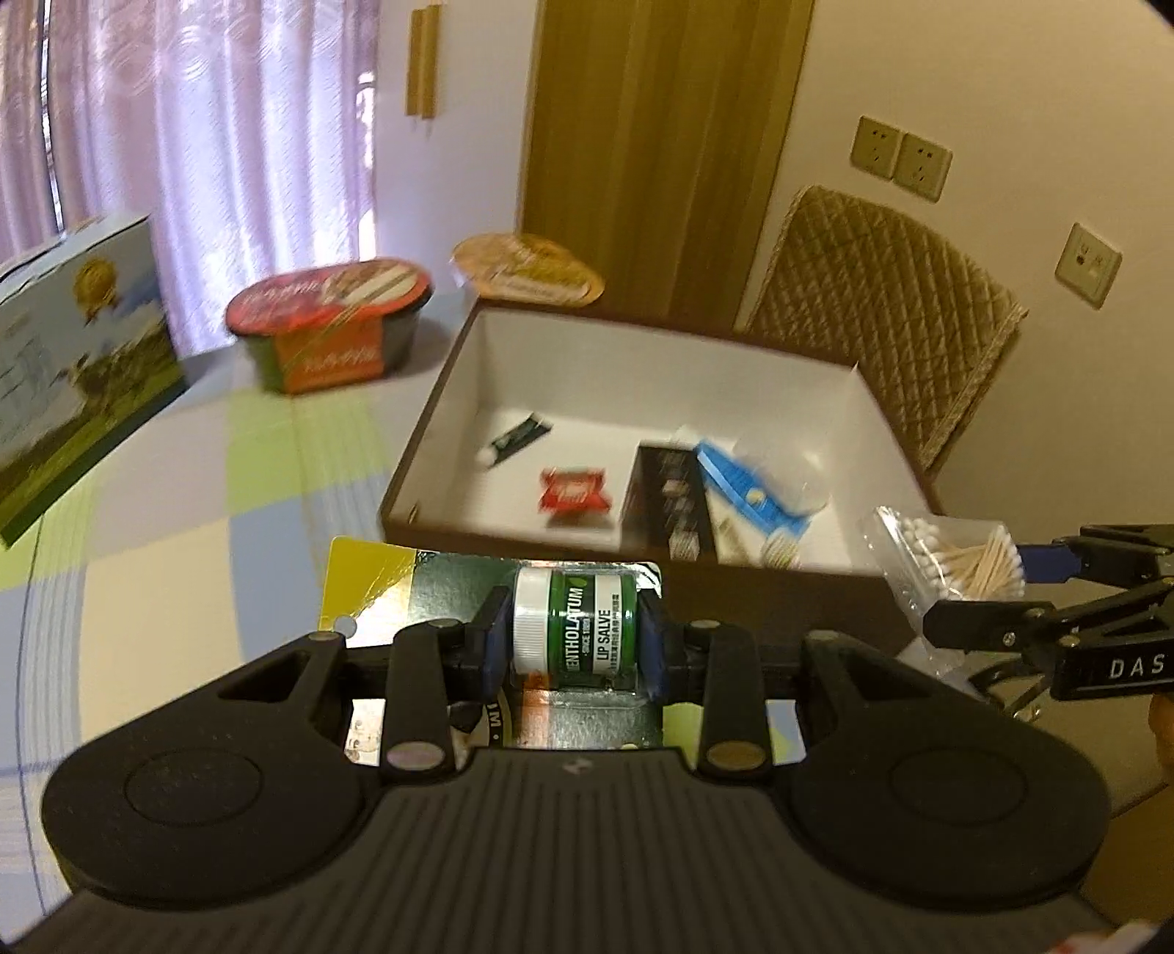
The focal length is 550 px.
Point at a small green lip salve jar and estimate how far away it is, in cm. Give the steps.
Location: (572, 621)
Edges: (574, 685), (577, 570)
Size in pixels = √((577 − 574)² + (685 − 570)²) = 115 px
Physical size ≈ 3.0 cm
Distance = focal length × physical size ÷ size in pixels = 550 × 3.0 ÷ 115 = 14.3 cm
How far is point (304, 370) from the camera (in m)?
0.47
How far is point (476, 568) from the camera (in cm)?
15.9
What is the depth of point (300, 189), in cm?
108.1
